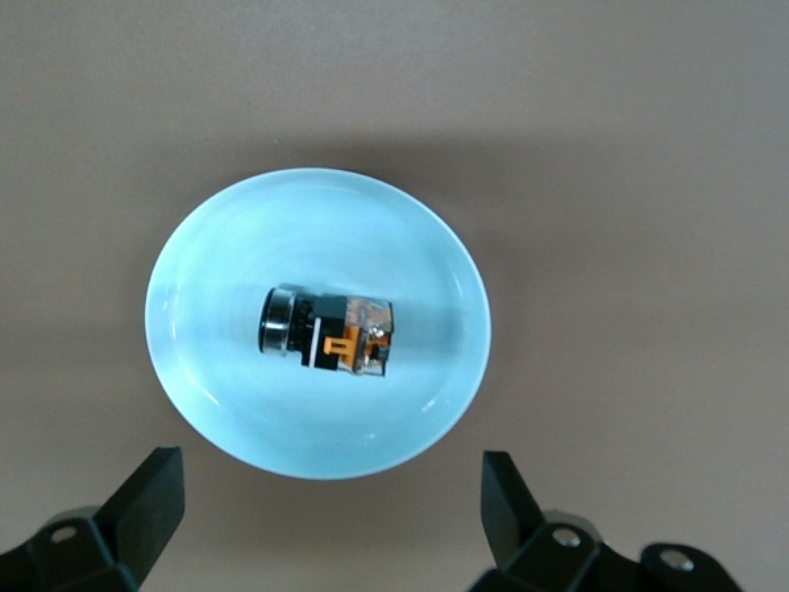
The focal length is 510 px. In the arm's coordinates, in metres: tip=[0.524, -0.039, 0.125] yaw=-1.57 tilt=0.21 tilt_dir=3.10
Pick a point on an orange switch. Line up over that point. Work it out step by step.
Orange switch: at (329, 332)
Going straight down, the gripper lands at: (348, 336)
Error right in the image: about -0.009 m
Error up in the image: about 0.002 m
Image right, in the arm's axes = (cos(yaw), sin(yaw)) = (cos(-1.57), sin(-1.57)) = (0.001, -1.000)
Image up, in the arm's axes = (-sin(yaw), cos(yaw)) = (1.000, 0.001)
Move = error right * image right + error up * image up = -0.009 * (0.001, -1.000) + 0.002 * (1.000, 0.001) = (0.002, 0.009) m
Goal = tip + move = (0.524, -0.039) + (0.002, 0.009) = (0.526, -0.030) m
Distance to move = sqrt(0.002^2 + 0.009^2) = 0.009 m
Already lined up (within 0.02 m)? 0.009 < 0.02, so yes
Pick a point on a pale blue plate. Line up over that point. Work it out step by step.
Pale blue plate: at (224, 290)
Going straight down, the gripper lands at: (348, 336)
Error right in the image: about -0.069 m
Error up in the image: about 0.013 m
Image right, in the arm's axes = (cos(yaw), sin(yaw)) = (cos(-1.57), sin(-1.57)) = (0.001, -1.000)
Image up, in the arm's axes = (-sin(yaw), cos(yaw)) = (1.000, 0.001)
Move = error right * image right + error up * image up = -0.069 * (0.001, -1.000) + 0.013 * (1.000, 0.001) = (0.013, 0.069) m
Goal = tip + move = (0.524, -0.039) + (0.013, 0.069) = (0.537, 0.030) m
Distance to move = sqrt(0.013^2 + 0.069^2) = 0.070 m
Already lined up (within 0.02 m)? 0.070 >= 0.02, so no
